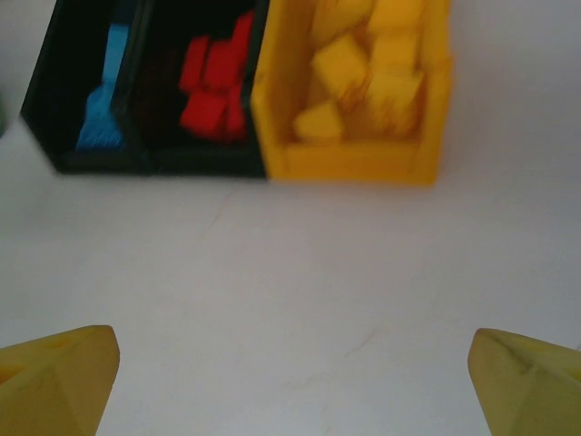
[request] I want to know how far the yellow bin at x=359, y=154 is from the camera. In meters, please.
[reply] 0.24 m.
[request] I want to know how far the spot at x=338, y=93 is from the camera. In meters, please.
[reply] 0.27 m.
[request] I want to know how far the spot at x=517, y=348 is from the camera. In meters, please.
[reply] 0.08 m.
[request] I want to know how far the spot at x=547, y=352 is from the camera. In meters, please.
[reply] 0.08 m.
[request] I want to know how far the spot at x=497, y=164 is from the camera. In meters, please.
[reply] 0.25 m.
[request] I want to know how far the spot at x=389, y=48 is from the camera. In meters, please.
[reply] 0.26 m.
